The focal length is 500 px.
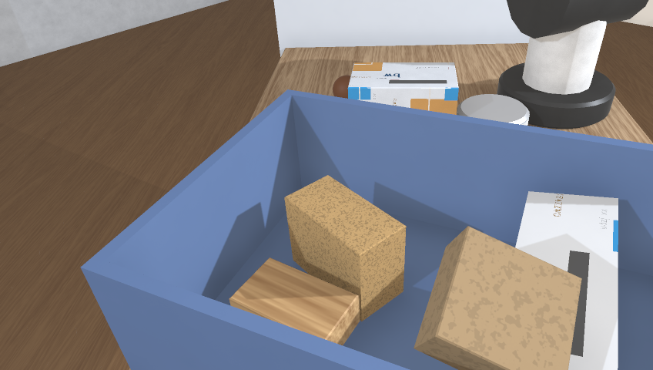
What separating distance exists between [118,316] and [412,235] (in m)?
0.271

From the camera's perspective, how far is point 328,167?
50.7cm

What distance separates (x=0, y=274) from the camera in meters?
1.622

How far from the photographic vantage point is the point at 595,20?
570 millimetres

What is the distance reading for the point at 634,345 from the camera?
1.198 ft

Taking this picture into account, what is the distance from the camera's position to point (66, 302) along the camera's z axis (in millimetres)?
1503

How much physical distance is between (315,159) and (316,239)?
12.8cm

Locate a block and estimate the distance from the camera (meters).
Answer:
(299, 301), 0.377 meters

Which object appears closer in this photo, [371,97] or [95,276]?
[95,276]

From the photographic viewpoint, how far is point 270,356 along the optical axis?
260 millimetres

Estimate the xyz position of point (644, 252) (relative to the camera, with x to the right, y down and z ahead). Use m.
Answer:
(0.263, 0.056, 0.409)

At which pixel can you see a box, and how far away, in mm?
(498, 308), 244 mm

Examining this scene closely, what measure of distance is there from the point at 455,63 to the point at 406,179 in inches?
16.21

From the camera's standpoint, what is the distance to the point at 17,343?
139.0 cm

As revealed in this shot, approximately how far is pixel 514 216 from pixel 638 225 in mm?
95

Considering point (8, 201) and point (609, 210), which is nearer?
point (609, 210)

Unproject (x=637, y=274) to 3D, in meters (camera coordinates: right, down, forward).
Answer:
(0.264, 0.075, 0.421)

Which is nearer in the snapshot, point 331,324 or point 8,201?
point 331,324

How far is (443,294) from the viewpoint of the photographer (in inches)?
9.90
